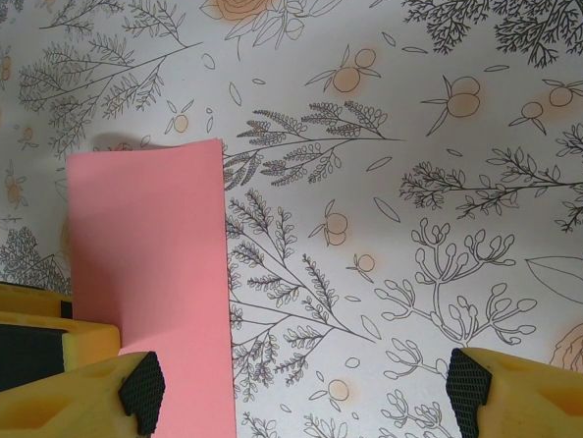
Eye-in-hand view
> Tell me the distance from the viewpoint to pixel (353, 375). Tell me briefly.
In camera coordinates, pixel (353, 375) has a depth of 0.156 m.
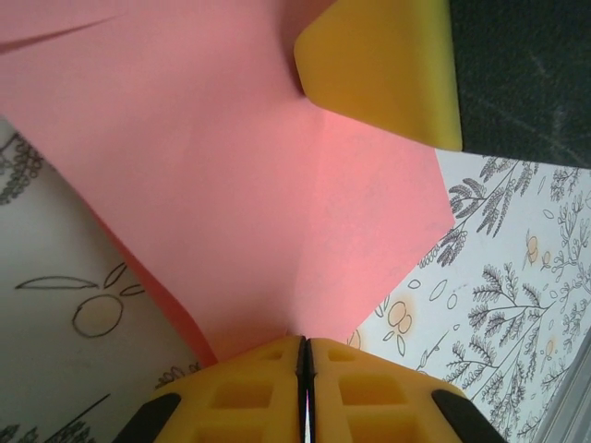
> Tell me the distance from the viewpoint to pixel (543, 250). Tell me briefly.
In camera coordinates, pixel (543, 250) has a depth of 0.182 m.
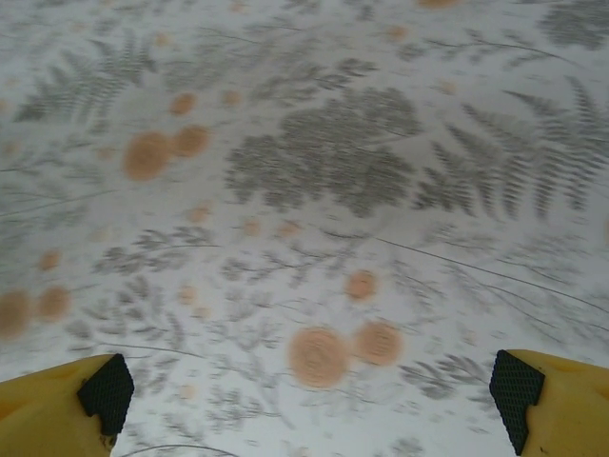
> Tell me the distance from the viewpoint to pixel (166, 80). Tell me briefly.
In camera coordinates, pixel (166, 80) has a depth of 0.338 m.
